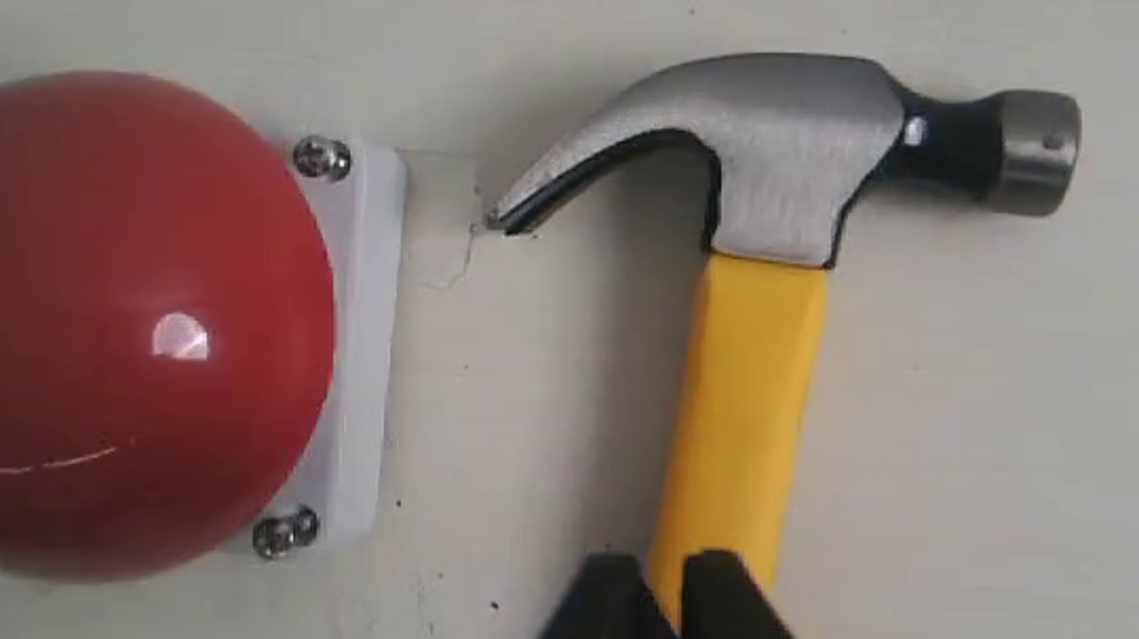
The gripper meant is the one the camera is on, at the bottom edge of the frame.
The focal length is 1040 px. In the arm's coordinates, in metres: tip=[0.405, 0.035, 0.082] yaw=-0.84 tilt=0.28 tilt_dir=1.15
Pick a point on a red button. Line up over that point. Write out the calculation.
Red button: at (159, 292)
Going straight down, the gripper lands at: (701, 473)
Gap right in the image: about -0.090 m
Gap up in the image: about 0.035 m
Image right, in the arm's axes = (cos(yaw), sin(yaw)) = (cos(-0.84), sin(-0.84)) = (0.667, -0.745)
Image up, in the arm's axes = (-sin(yaw), cos(yaw)) = (0.745, 0.667)
Move = gap right * image right + gap up * image up = -0.090 * (0.667, -0.745) + 0.035 * (0.745, 0.667) = (-0.034, 0.090) m
New position = tip + move = (0.405, 0.035) + (-0.034, 0.090) = (0.371, 0.125) m
Distance to move = sqrt((-0.034)^2 + 0.090^2) = 0.096 m
Already lined up (within 0.02 m)? 0.096 >= 0.02, so no
